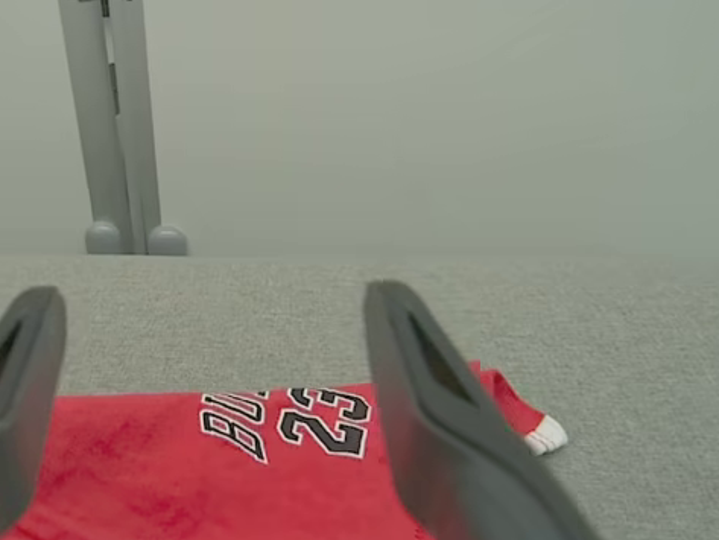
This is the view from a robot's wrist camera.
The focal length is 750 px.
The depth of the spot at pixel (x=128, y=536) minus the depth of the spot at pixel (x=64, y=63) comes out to -44.9 centimetres.
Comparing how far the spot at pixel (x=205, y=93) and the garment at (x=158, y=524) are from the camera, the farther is the spot at pixel (x=205, y=93).
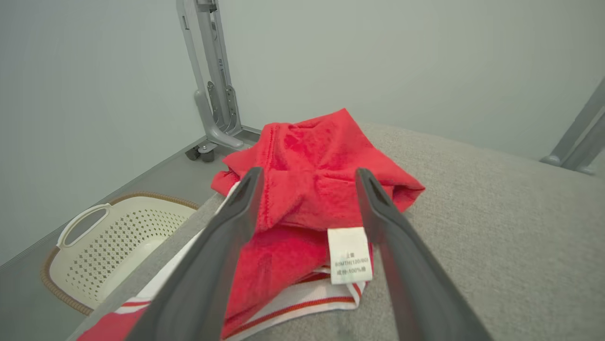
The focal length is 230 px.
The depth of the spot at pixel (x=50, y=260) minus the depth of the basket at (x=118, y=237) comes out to -13.6 centimetres.
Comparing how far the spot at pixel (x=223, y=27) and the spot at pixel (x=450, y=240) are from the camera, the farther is the spot at pixel (x=223, y=27).
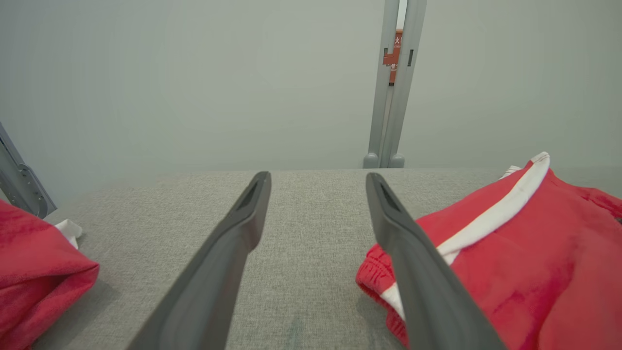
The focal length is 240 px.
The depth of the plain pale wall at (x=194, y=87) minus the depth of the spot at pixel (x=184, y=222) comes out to 31.9 centimetres.
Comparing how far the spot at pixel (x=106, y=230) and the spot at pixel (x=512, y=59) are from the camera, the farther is the spot at pixel (x=512, y=59).
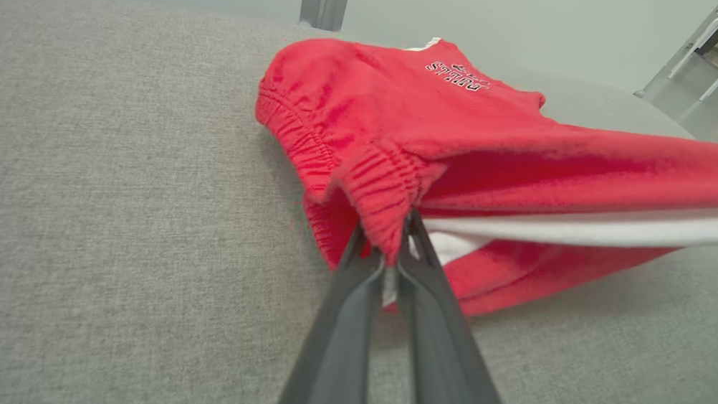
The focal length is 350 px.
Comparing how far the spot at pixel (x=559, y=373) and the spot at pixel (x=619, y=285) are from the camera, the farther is the spot at pixel (x=619, y=285).
